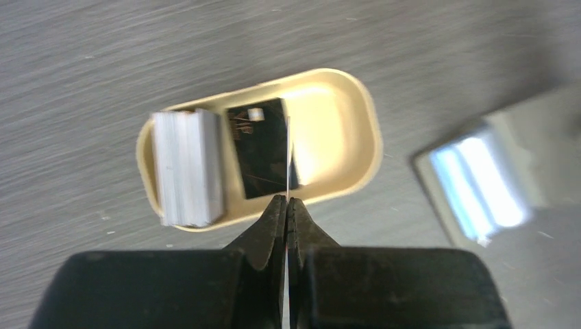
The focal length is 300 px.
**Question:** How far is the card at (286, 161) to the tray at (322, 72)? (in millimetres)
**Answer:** 84

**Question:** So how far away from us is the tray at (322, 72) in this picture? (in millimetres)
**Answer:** 252

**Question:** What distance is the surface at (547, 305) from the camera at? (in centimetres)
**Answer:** 30.0

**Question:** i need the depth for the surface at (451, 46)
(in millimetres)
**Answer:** 279

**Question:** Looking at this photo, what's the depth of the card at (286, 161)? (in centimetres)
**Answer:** 27.2

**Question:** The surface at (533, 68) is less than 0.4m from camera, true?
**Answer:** yes

